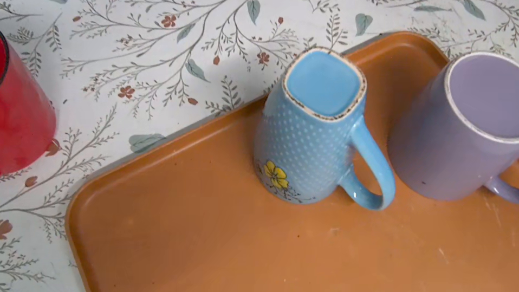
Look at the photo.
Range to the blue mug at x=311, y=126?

22.9 centimetres.

